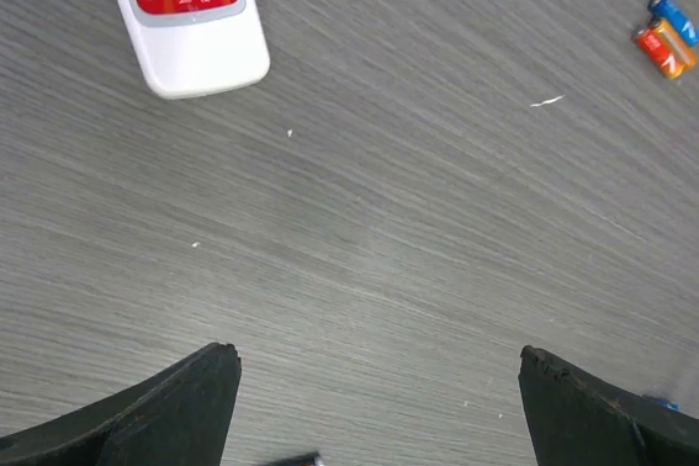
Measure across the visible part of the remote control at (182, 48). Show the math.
Physical span ≈ 5.3 cm
Edge pixels: (134, 48), (266, 48)
Apparent span = 266 − 134 = 132 px
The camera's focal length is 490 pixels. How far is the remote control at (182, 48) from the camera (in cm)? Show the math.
Distance from the camera = focal length × physical span ÷ apparent span = 490 × 5.3 ÷ 132 = 19.7 cm
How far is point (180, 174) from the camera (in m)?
0.23
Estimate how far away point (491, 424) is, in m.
0.35
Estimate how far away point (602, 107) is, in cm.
31.0
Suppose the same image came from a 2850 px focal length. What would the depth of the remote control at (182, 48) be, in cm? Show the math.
Distance from the camera = focal length × physical span ÷ apparent span = 2850 × 5.3 ÷ 132 = 114.4 cm
